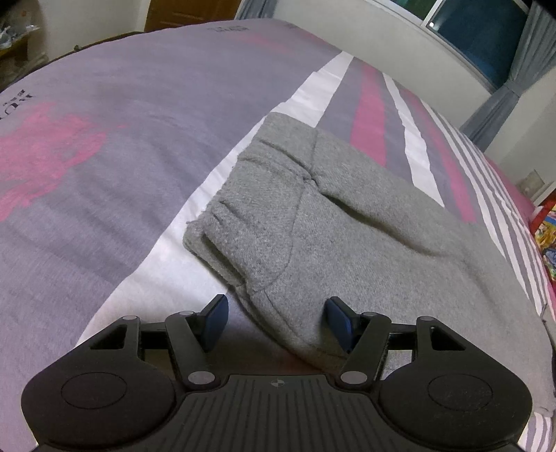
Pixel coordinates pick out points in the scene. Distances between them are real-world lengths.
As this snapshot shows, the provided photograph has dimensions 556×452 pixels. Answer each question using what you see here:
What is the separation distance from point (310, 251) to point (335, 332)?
2.05 inches

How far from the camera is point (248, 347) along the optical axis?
0.129 m

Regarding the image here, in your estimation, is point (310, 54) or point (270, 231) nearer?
point (270, 231)

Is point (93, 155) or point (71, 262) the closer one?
point (71, 262)

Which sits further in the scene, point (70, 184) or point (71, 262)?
point (70, 184)

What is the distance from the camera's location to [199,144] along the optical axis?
19.9 cm

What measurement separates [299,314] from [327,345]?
0.077 feet

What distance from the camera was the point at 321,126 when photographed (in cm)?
30.2

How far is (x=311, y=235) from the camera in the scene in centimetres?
16.5

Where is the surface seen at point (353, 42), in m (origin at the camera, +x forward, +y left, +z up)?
(1.375, -0.510, 1.353)

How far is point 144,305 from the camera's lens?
0.116m

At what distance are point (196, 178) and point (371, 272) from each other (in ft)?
0.452

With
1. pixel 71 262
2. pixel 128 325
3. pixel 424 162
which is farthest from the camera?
pixel 424 162

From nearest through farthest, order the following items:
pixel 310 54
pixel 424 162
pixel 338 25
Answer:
pixel 424 162 → pixel 310 54 → pixel 338 25

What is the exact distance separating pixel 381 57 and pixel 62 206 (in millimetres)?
1981

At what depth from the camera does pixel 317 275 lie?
0.495 feet

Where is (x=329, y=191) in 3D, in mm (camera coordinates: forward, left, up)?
(191, -37, 36)

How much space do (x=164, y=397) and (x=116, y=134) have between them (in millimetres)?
201

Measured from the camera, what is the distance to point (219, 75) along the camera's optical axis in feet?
0.953

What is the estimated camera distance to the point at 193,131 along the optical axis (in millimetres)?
205

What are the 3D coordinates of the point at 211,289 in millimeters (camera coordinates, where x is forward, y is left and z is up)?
(137, 37, -28)

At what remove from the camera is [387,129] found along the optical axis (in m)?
0.404

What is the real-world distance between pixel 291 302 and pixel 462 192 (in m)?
0.443
